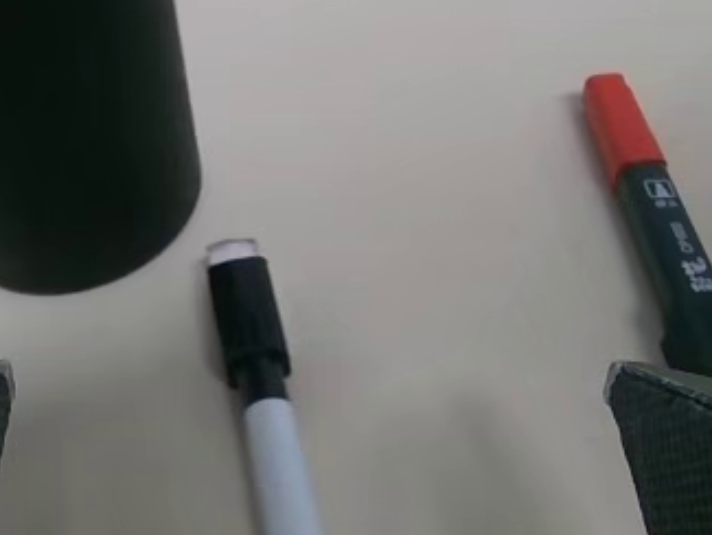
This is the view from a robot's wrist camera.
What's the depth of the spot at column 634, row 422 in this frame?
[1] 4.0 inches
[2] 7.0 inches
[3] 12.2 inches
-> [1] 4.0 inches
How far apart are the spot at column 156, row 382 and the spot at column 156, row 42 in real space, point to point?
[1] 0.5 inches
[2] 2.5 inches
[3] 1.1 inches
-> [2] 2.5 inches
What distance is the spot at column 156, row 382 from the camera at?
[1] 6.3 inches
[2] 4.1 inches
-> [1] 6.3 inches
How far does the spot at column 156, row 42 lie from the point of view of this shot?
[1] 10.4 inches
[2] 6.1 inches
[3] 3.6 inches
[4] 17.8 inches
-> [2] 6.1 inches
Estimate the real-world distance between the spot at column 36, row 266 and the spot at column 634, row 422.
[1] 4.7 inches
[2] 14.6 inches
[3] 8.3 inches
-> [1] 4.7 inches
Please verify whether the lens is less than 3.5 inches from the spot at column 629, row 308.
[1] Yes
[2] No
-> [2] No
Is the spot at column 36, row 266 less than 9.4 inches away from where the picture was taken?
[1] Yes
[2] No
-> [1] Yes
